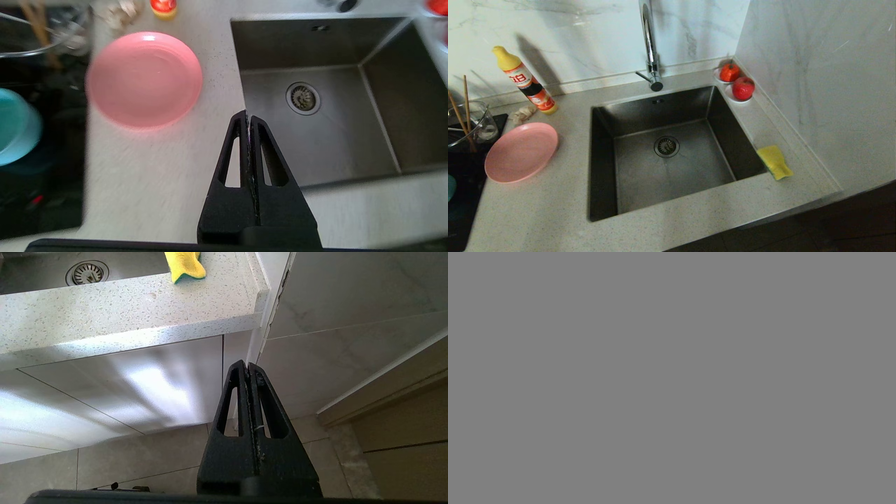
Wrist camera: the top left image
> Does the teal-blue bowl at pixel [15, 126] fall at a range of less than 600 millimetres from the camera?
Yes.
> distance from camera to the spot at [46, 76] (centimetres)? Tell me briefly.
The z-distance from the camera to the spot at [46, 76] is 40.7 centimetres.
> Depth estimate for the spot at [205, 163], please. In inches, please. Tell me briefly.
The spot at [205, 163] has a depth from the camera of 15.4 inches.
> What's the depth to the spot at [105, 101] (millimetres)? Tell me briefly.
Measured from the camera, the spot at [105, 101] is 384 millimetres away.
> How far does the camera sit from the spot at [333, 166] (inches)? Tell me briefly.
From the lens, the spot at [333, 166] is about 26.1 inches away.
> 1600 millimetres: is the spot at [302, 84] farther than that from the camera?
No.
